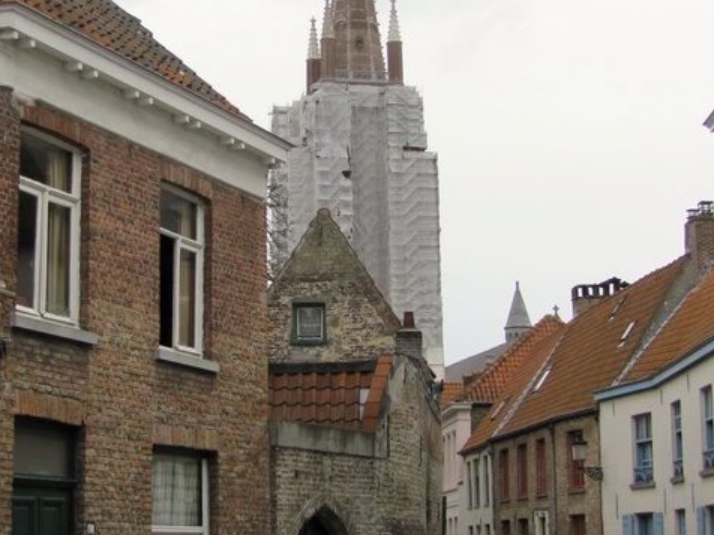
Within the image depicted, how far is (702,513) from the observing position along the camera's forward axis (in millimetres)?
32874

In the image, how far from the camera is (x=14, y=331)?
1384 cm

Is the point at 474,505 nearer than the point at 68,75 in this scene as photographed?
No

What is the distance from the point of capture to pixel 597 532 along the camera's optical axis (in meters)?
40.3

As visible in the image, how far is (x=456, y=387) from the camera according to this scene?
75.0 meters

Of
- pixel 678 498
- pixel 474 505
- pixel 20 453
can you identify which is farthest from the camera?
pixel 474 505

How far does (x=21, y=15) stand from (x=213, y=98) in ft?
13.9

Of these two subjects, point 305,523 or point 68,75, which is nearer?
point 68,75

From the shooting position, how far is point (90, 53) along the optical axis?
14891mm

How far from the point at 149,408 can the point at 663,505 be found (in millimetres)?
21887

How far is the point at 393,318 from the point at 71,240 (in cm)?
1736

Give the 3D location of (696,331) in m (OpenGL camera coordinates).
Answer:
(7.55, -1.44, -35.29)

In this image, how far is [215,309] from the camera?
17.6m

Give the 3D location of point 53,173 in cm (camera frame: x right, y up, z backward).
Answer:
(-298, 93, -1502)

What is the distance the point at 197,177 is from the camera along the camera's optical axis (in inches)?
679

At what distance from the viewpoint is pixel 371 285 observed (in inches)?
1246

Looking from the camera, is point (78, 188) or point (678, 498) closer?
point (78, 188)

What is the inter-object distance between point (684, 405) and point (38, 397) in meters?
22.3

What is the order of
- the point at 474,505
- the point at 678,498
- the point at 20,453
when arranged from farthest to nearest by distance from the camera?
the point at 474,505 → the point at 678,498 → the point at 20,453

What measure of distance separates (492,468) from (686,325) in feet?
53.7

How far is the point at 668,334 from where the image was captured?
125ft

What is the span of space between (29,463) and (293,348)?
18.4 meters

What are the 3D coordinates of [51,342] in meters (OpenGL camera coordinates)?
(-2.87, -0.71, -14.39)
